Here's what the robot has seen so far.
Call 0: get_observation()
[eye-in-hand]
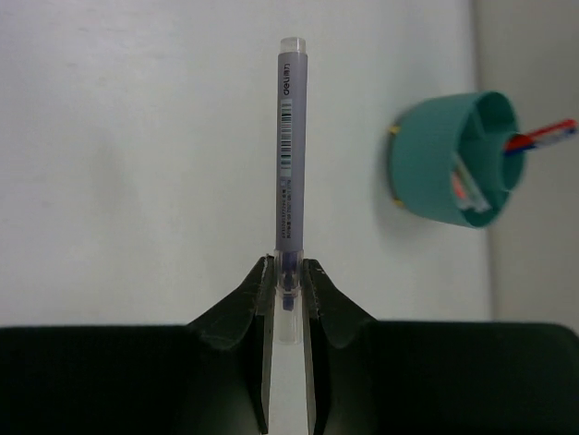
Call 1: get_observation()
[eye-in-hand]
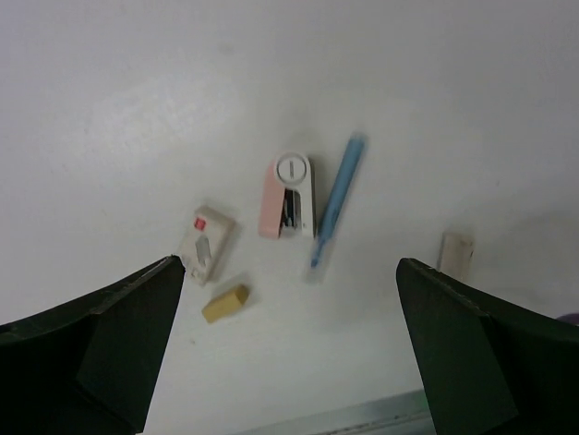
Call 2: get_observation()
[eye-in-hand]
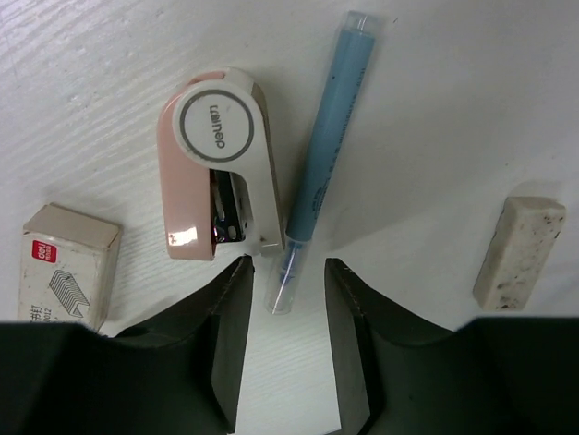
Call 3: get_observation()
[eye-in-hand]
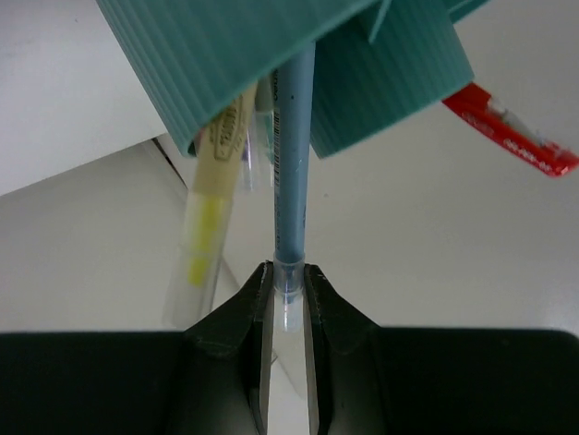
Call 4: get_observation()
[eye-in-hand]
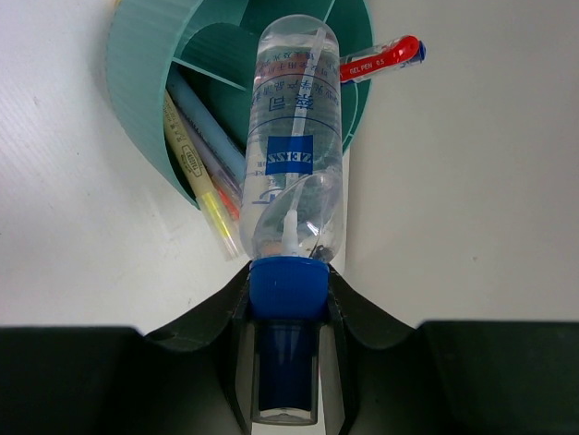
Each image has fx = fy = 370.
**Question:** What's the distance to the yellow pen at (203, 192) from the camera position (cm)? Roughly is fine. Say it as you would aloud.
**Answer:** Nineteen centimetres.

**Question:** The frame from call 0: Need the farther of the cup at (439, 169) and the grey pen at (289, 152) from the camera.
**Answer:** The cup.

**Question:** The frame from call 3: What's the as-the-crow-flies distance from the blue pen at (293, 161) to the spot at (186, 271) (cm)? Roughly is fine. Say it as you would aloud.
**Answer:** Five centimetres.

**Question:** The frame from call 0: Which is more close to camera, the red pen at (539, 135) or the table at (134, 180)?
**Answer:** The table.

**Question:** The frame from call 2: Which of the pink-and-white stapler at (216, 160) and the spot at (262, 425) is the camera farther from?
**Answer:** The spot at (262, 425).

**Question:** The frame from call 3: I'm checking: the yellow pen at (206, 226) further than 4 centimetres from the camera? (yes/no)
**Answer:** Yes.

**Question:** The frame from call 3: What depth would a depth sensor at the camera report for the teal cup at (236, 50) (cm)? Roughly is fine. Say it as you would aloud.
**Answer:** Seven centimetres.

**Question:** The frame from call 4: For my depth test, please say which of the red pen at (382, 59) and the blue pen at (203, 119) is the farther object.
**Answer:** The blue pen.

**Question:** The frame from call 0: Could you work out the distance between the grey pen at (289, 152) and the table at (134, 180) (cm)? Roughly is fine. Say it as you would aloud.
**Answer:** Seventeen centimetres.

